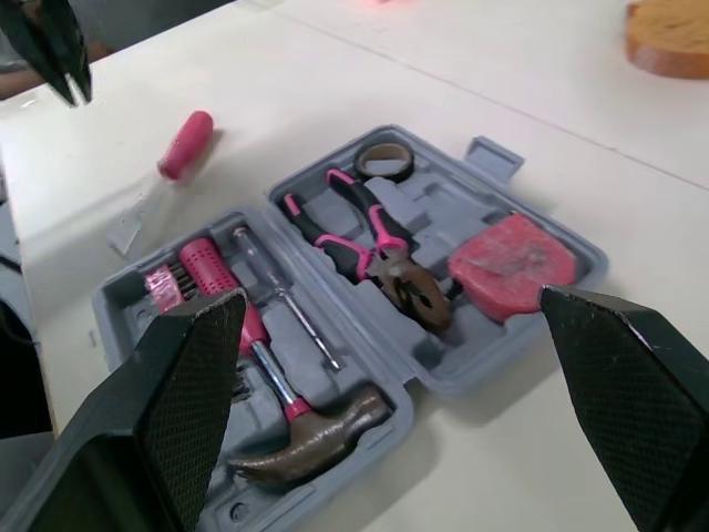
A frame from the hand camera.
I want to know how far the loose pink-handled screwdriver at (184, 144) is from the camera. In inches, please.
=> Around 15.2 in.
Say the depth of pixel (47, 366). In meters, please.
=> It's about 0.275 m away.
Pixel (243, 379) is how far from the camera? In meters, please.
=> Around 0.226 m.
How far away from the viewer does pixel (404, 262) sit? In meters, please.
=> About 0.251 m from the camera.
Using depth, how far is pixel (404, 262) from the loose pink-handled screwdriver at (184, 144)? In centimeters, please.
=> The distance is about 25.2 cm.
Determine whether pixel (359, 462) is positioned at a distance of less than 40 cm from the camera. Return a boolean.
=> true
